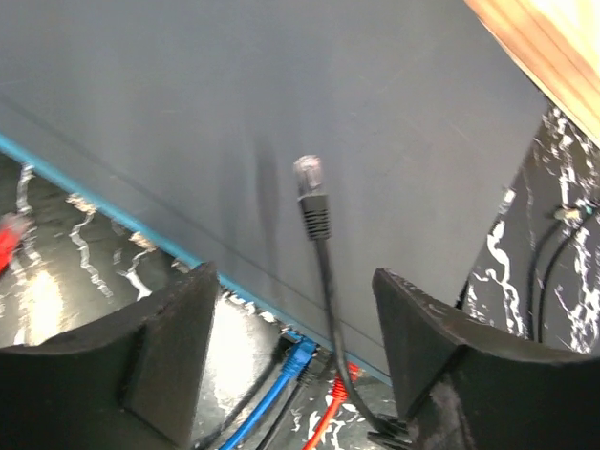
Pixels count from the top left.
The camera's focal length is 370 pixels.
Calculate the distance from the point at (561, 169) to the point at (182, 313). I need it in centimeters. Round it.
46 centimeters
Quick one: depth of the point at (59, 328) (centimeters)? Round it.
About 23 centimeters from the camera.
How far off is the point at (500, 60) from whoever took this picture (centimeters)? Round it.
31 centimeters or so.
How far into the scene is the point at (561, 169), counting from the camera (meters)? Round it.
It's about 0.41 meters away.
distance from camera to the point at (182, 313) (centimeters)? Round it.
About 10 centimeters from the camera.
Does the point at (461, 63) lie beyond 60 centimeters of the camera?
no
